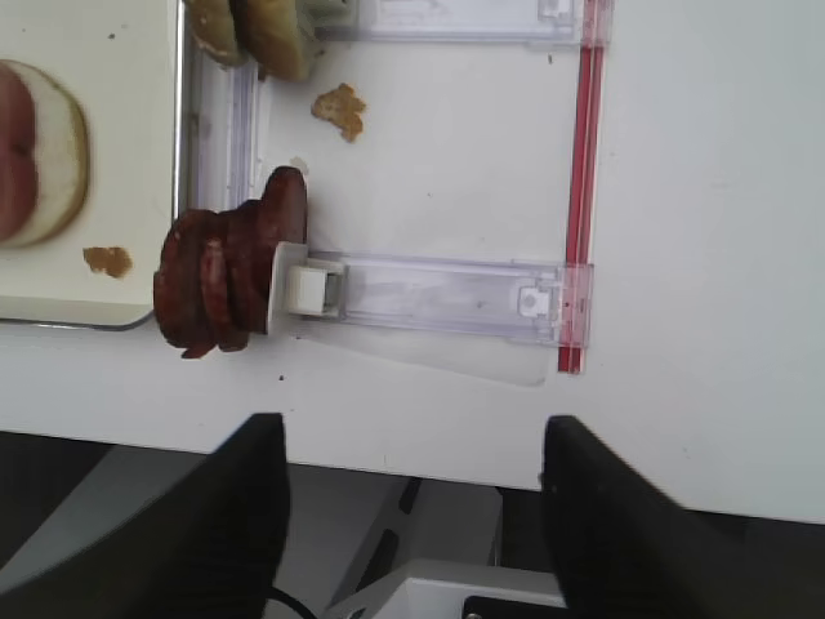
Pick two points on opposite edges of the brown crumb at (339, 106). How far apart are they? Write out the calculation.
Real span ~ 2.3 cm
Edges: (323, 94), (362, 124)
Span in the image = sqrt((362 - 323)**2 + (124 - 94)**2) = 49 px
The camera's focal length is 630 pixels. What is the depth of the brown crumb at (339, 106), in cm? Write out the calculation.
Distance from the camera = focal length * real span / span in the image = 630 * 2.3 / 49 = 29.6 cm
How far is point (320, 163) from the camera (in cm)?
30.4
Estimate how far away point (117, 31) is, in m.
0.312
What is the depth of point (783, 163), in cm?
27.7
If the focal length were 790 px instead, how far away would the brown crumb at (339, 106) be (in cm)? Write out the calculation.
Distance from the camera = focal length * real span / span in the image = 790 * 2.3 / 49 = 37.1 cm
